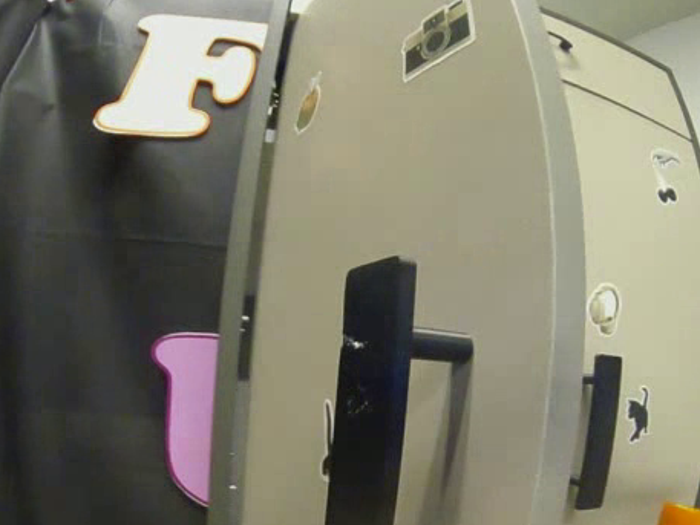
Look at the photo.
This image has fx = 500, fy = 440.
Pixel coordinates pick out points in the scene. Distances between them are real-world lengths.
- the spot at (x=366, y=308) → the spot at (x=157, y=147) length: 67.9 cm.
- the spot at (x=654, y=182) camera range: 47.7 cm.
- distance camera to the spot at (x=157, y=147): 70.7 cm.
- range to the spot at (x=190, y=314): 67.1 cm.
- camera depth of the spot at (x=602, y=316): 40.7 cm.
